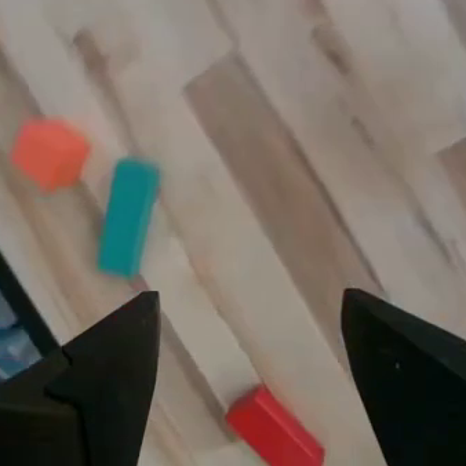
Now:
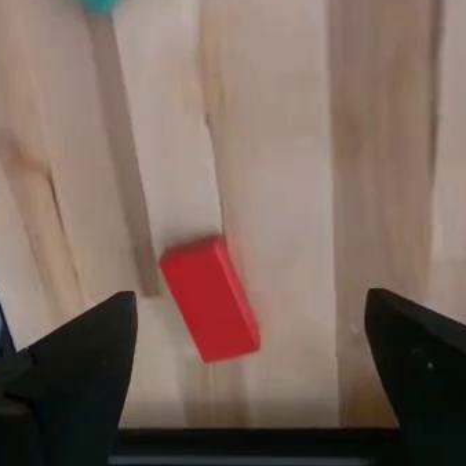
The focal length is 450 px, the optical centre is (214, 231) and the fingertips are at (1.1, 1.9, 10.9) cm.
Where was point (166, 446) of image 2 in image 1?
out of view
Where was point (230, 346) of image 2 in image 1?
out of view
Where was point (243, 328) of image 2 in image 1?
[302, 453]
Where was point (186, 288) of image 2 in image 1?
[250, 431]
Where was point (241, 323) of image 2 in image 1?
[299, 449]
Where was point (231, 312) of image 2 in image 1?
[288, 441]
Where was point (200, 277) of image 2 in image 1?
[257, 420]
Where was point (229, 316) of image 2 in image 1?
[288, 445]
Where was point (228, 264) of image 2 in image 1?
[272, 405]
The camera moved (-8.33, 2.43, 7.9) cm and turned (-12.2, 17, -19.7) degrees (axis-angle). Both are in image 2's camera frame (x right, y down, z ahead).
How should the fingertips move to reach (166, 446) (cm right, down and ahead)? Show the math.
Match in image 1: out of view, so can't triangulate
Estimated depth ~ 26.3 cm
Right of the camera = (x - centre x) * depth / focal length = (166 - 214) * 26.3 / 450 = -2.8 cm
Down from the camera = (y - centre y) * depth / focal length = (446 - 231) * 26.3 / 450 = 12.6 cm
Offset = (right, down, depth) - fingertips = (-2.8, 12.6, 26.3) - (1.1, 1.9, 10.9) = (-3.9, 10.7, 15.4) cm
Between the fingers? no
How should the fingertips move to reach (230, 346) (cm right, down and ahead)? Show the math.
Match in image 1: out of view, so can't triangulate
Estimated depth ~ 22.4 cm
Right of the camera = (x - centre x) * depth / focal length = (230 - 214) * 22.4 / 450 = 0.8 cm
Down from the camera = (y - centre y) * depth / focal length = (346 - 231) * 22.4 / 450 = 5.7 cm
Offset = (right, down, depth) - fingertips = (0.8, 5.7, 22.4) - (1.1, 1.9, 10.9) = (-0.3, 3.8, 11.5) cm
Between the fingers? no
